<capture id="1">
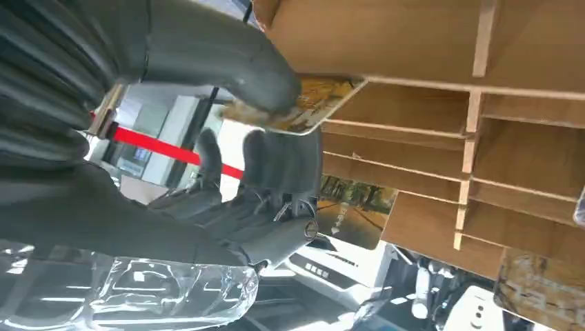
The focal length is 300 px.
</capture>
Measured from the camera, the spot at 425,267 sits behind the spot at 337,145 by 183.0 centimeters.
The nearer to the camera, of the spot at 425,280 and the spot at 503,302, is the spot at 503,302.
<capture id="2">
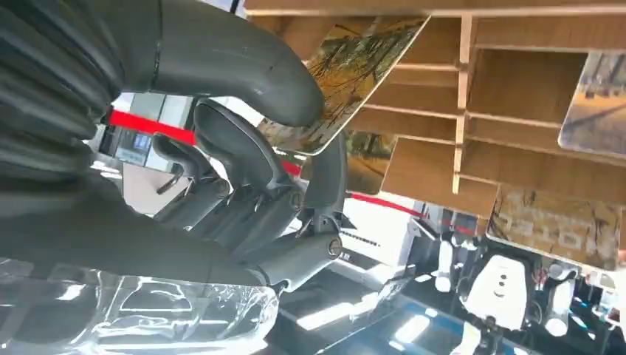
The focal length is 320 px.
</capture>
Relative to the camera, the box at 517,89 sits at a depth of 14.2 centimeters.
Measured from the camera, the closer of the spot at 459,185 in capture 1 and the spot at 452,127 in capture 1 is the spot at 452,127 in capture 1.
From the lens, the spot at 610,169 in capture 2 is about 15.5 centimeters away.
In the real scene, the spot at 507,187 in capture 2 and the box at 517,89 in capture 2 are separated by 5.6 centimeters, point to point.
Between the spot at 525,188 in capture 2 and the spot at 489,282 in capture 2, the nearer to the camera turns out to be the spot at 525,188 in capture 2.
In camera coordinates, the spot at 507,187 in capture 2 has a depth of 17.2 centimeters.
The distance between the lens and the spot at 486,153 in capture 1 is 13.4 centimeters.
